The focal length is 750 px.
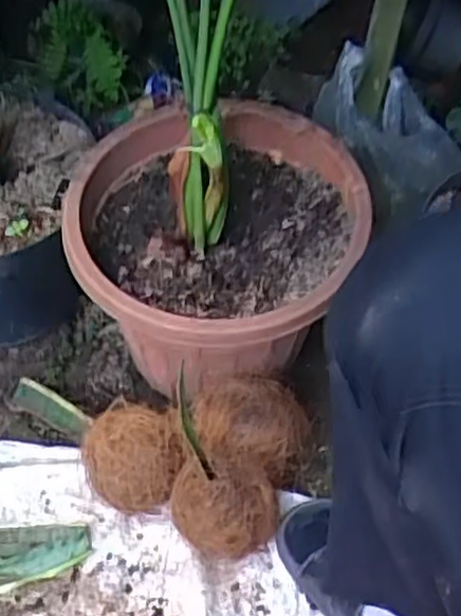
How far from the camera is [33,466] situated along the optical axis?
0.791m

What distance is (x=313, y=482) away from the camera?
802 millimetres

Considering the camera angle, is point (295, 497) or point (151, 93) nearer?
point (295, 497)

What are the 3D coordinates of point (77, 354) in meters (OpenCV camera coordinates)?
(-0.193, 0.059, 0.935)

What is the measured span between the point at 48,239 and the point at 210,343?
0.223m

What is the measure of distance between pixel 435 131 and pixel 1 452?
0.698m

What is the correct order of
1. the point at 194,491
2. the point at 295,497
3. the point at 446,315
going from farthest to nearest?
1. the point at 295,497
2. the point at 194,491
3. the point at 446,315

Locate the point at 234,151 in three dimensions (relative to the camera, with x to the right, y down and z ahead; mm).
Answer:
(1, -163, 858)

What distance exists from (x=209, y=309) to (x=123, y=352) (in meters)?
0.256

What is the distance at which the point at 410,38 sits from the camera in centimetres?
123.5

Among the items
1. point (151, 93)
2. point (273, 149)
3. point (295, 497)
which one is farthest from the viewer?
point (151, 93)

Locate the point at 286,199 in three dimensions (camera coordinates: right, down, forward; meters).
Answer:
(0.055, -0.107, 0.813)

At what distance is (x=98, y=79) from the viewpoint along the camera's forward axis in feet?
3.914

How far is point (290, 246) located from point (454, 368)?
0.454 meters

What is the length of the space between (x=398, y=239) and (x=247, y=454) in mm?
430

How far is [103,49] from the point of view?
120.7 cm

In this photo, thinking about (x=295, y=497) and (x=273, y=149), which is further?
(x=273, y=149)

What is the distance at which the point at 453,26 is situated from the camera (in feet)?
4.190

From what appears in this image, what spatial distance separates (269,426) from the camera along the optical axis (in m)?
0.764

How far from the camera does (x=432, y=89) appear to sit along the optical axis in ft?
4.352

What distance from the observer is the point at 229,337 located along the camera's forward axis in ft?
2.212

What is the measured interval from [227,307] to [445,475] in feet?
1.311
